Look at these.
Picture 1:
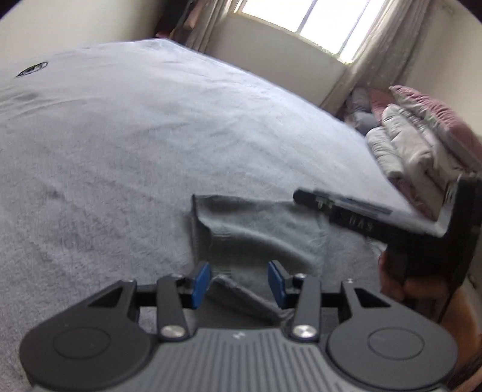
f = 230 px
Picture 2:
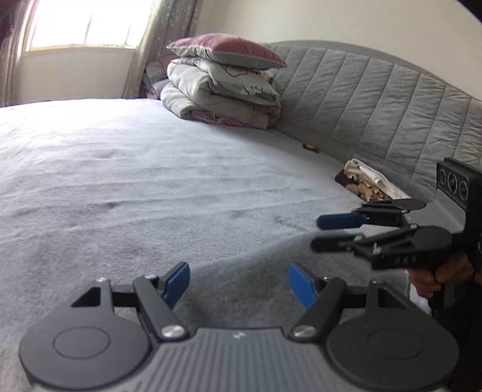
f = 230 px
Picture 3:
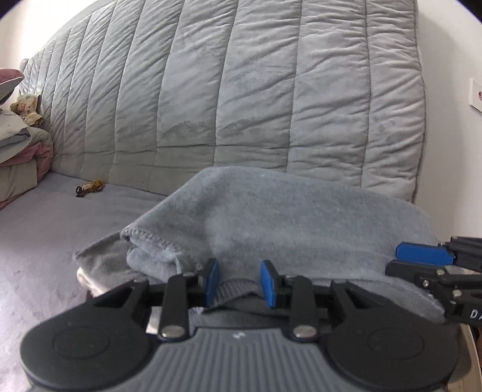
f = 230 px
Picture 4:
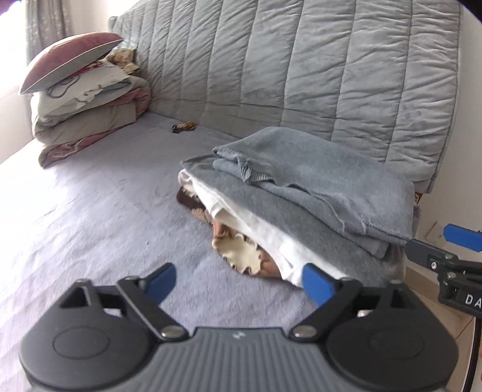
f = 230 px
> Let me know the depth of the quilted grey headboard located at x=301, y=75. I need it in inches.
18.1 inches
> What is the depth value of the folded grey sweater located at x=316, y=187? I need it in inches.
11.8 inches
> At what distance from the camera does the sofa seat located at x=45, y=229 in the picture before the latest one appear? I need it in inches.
13.5 inches
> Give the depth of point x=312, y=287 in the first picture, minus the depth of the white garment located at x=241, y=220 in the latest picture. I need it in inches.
-8.9 inches
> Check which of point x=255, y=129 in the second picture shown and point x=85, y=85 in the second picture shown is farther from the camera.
Point x=85, y=85 in the second picture shown
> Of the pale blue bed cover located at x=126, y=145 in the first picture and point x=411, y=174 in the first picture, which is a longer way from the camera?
Point x=411, y=174 in the first picture
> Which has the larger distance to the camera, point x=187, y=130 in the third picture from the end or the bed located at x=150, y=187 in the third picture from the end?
Point x=187, y=130 in the third picture from the end
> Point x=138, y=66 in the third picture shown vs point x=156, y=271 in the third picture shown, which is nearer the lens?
Point x=156, y=271 in the third picture shown
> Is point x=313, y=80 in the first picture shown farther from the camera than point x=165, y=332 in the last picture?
Yes
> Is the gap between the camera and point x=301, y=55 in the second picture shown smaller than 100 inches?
Yes
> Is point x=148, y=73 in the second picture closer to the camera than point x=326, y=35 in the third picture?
No
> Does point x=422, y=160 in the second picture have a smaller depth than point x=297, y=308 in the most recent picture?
No
